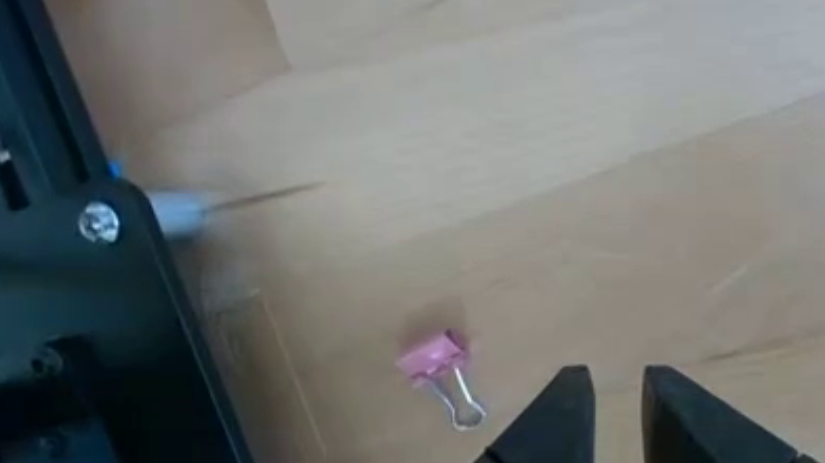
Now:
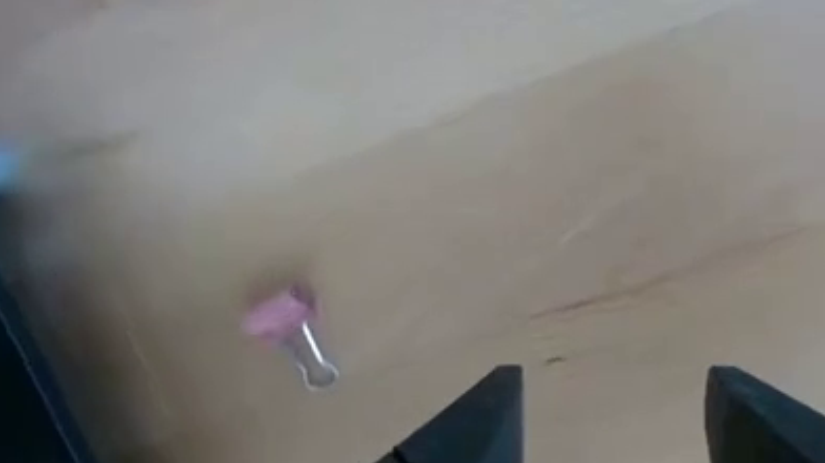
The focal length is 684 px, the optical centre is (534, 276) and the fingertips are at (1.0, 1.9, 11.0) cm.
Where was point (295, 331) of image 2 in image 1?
[447, 373]
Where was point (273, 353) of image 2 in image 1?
[425, 392]
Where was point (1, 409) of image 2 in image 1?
[185, 432]
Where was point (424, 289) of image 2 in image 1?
[572, 339]
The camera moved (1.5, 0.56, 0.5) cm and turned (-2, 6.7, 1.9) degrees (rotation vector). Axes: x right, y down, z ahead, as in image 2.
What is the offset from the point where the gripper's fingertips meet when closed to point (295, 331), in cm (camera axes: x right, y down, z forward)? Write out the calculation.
Same point in image 1: (447, 373)
Lens distortion: small
Corrected for the turn = (447, 373) rotated by (2, -6.7, -1.9) degrees = (368, 355)
Parallax in x = 368 − 295 = 73 px
Pixels from centre = 368 − 534 = -166 px
Depth = (focal length × move right − pixels from centre × move ahead) ÷ parallax = (684 × 1.5 − (-166) × 0.5) ÷ 73 = (1026 − (-83)) ÷ 73 = 1109 ÷ 73 = 15.2 cm
Right of the camera = (x − centre x) × depth ÷ focal length = (295 − 534) × 15.2 ÷ 684 = -5.3 cm
Down from the camera = (y − centre y) × depth ÷ focal length = (331 − 276) × 15.2 ÷ 684 = 1.2 cm
From the fingertips = (right, down, depth) − fingertips = (-5.3, 1.2, 15.2) − (1.0, 1.9, 11.0) = (-6.3, -0.7, 4.2) cm
Is that point where the fingertips would close? no
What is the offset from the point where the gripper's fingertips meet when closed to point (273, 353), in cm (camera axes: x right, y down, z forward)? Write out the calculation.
Same point in image 1: (425, 392)
Lens distortion: small
Corrected for the turn = (425, 392) rotated by (2, -6.7, -1.9) degrees = (346, 375)
Parallax in x = 346 − 273 = 73 px
Pixels from centre = 346 − 534 = -188 px
Depth = (focal length × move right − pixels from centre × move ahead) ÷ parallax = (684 × 1.5 − (-188) × 0.5) ÷ 73 = (1026 − (-94)) ÷ 73 = 1120 ÷ 73 = 15.3 cm
Right of the camera = (x − centre x) × depth ÷ focal length = (273 − 534) × 15.3 ÷ 684 = -5.8 cm
Down from the camera = (y − centre y) × depth ÷ focal length = (353 − 276) × 15.3 ÷ 684 = 1.7 cm
From the fingertips = (right, down, depth) − fingertips = (-5.8, 1.7, 15.3) − (1.0, 1.9, 11.0) = (-6.8, -0.2, 4.3) cm
Is that point where the fingertips would close? no
